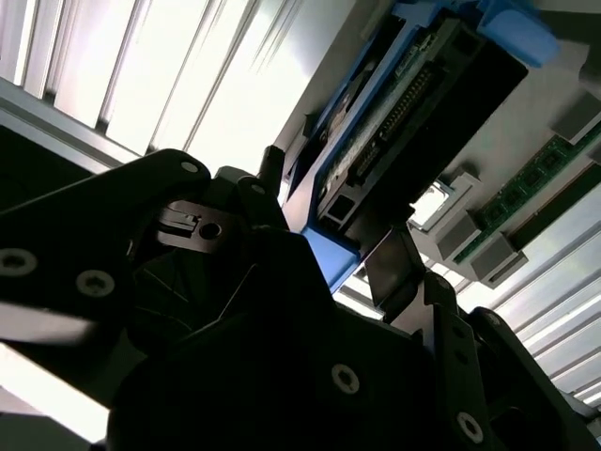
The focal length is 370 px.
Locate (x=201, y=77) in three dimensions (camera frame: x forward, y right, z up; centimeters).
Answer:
(24.9, -6.6, 9.8)

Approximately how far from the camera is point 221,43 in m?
0.24

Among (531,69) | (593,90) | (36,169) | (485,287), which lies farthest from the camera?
(485,287)

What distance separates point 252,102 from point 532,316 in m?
0.31

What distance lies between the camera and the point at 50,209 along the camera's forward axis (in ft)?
0.24

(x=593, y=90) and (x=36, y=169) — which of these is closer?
(x=593, y=90)

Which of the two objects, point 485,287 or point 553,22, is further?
point 485,287

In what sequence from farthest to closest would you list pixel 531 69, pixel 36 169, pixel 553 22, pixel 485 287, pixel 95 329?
pixel 485 287, pixel 36 169, pixel 531 69, pixel 553 22, pixel 95 329

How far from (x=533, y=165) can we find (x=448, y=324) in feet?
0.67

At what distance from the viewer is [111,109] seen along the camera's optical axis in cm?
26.6

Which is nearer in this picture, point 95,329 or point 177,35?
point 95,329

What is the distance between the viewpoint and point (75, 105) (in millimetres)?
266

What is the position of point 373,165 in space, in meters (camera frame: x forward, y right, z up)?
(0.108, 0.021, 0.017)

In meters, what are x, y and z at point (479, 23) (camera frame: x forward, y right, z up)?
(0.083, 0.041, 0.045)

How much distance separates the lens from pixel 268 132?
0.27 meters

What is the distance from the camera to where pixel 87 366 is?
0.06m

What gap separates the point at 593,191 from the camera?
0.882 ft

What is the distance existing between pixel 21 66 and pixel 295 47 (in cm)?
19.0

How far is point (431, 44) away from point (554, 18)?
0.243 ft

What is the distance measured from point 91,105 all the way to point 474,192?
0.28m

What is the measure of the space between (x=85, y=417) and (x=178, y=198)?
5.5 cm

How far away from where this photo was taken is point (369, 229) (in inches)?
4.67

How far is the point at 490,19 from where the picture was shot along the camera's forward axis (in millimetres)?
79
